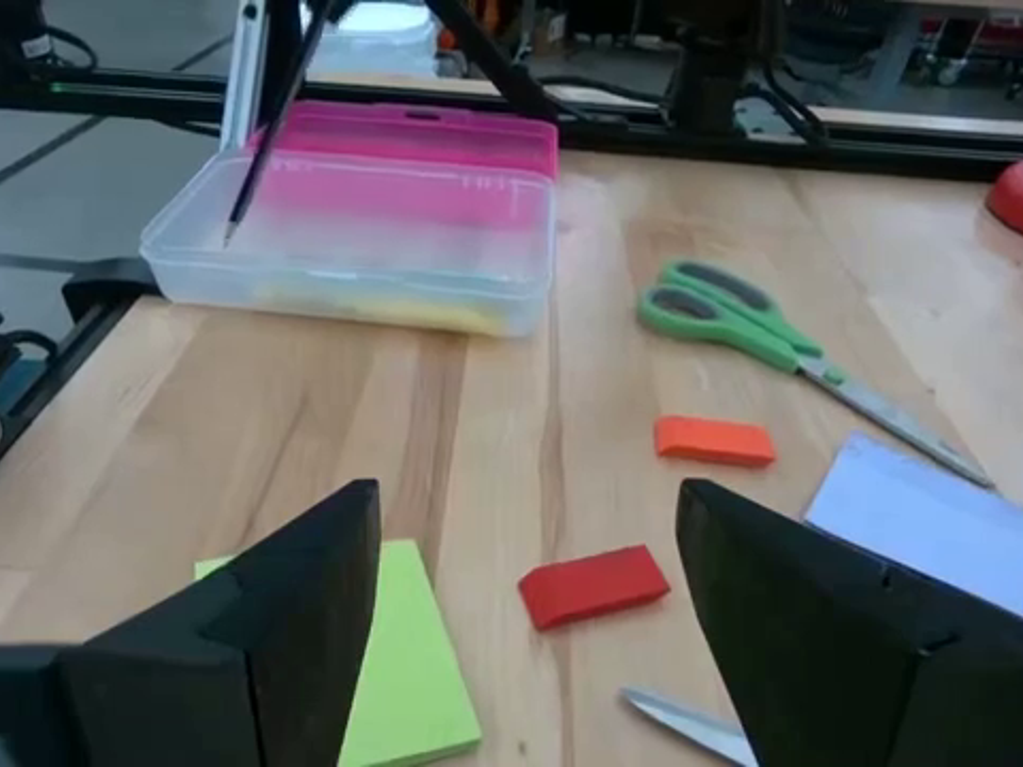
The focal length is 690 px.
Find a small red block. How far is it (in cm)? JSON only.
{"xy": [578, 589], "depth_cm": 23.7}
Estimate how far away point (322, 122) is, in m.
0.512
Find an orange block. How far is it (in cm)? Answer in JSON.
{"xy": [729, 444], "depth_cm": 29.7}
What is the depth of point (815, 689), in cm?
7.2
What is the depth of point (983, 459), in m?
0.306
